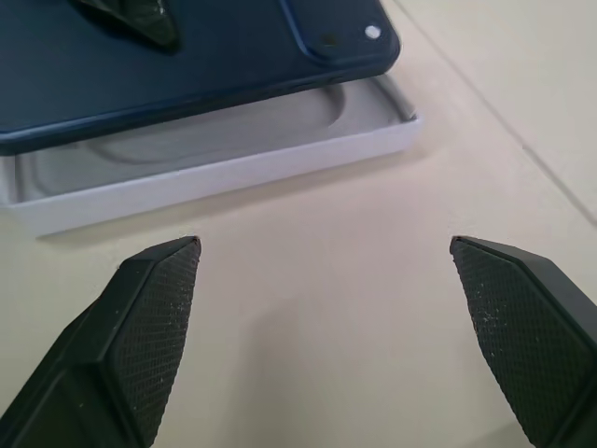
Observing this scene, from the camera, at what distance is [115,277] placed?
69mm

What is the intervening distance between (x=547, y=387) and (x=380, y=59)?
14.0 cm

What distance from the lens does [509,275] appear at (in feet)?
0.247

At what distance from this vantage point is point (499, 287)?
0.079 m

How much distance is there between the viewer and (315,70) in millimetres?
152

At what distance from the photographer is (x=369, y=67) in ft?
0.529

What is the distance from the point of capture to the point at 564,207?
207 millimetres

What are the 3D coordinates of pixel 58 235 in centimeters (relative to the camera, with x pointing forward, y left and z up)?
(14.8, 9.5, -0.5)

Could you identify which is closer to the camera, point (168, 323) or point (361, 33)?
point (168, 323)

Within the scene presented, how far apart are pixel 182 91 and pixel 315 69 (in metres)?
0.055

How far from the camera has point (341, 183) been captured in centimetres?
18.8

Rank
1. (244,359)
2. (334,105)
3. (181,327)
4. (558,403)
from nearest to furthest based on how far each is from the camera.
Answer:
(558,403)
(181,327)
(244,359)
(334,105)

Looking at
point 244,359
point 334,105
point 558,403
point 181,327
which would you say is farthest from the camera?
point 334,105

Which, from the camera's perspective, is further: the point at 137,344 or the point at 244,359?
the point at 244,359

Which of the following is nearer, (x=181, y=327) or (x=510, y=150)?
(x=181, y=327)

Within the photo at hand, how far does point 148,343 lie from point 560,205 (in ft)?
0.749

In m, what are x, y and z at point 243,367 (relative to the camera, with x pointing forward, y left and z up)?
(0.124, 0.017, -0.049)

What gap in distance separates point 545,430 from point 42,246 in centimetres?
16.7

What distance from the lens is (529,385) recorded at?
6.8cm

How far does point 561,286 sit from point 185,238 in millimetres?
84

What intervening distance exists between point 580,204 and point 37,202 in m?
0.274

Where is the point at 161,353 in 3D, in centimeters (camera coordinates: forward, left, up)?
(7.2, 2.6, -2.6)

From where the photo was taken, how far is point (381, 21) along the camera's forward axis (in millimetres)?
164
